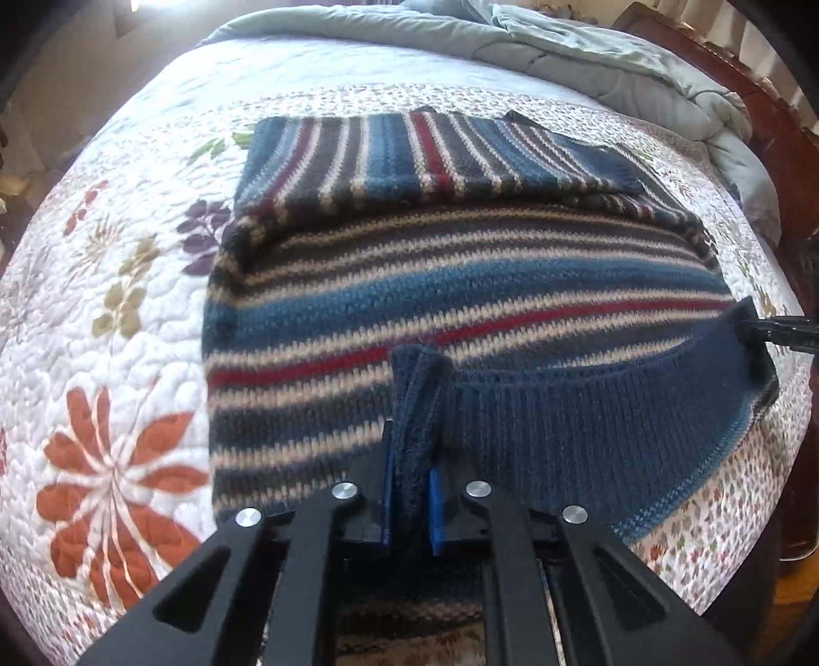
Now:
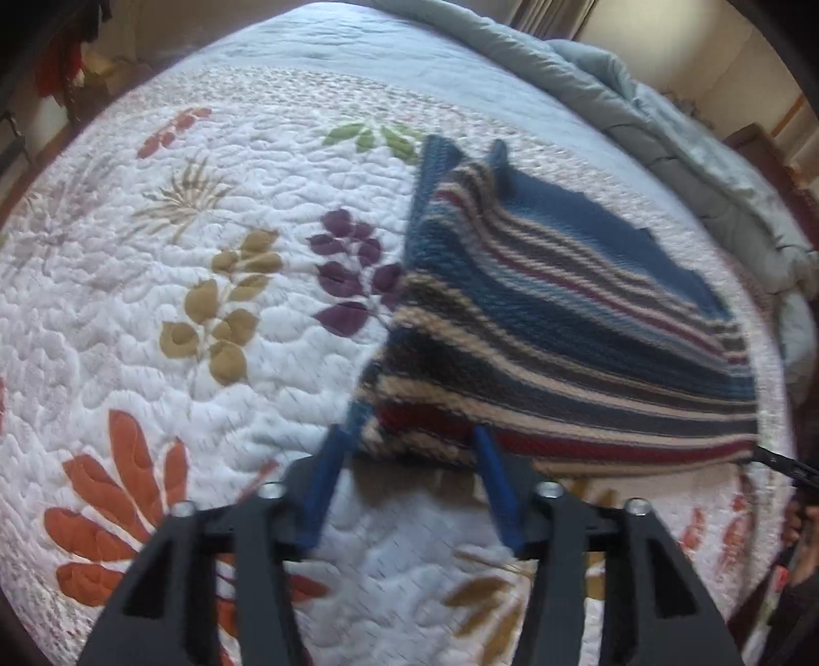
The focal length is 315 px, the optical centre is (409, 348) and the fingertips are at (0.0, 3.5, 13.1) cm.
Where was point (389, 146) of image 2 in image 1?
[237, 144]
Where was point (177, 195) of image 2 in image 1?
[94, 245]
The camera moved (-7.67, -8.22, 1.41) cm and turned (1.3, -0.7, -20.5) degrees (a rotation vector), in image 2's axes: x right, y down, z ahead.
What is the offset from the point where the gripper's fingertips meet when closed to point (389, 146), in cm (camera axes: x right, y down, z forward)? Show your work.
Match in image 1: (237, 144)
Lens distortion: too large to triangulate
Estimated depth ≈ 24.7 cm
Right of the camera ≈ -1.8 cm
Down from the camera ≈ -18.5 cm
From the fingertips = (right, down, depth) - fingertips = (-1.8, -18.5, 24.7) - (0.0, 3.5, 13.1) = (-1.8, -22.0, 11.6) cm
Between the fingers? no
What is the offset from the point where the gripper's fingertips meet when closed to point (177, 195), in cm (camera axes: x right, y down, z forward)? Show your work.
Match in image 1: (94, 245)
Lens distortion: too large to triangulate
Estimated depth ≈ 16.5 cm
Right of the camera ≈ -17.1 cm
Down from the camera ≈ -11.2 cm
From the fingertips = (right, down, depth) - fingertips = (-17.1, -11.2, 16.5) - (0.0, 3.5, 13.1) = (-17.1, -14.7, 3.4) cm
Between the fingers? no
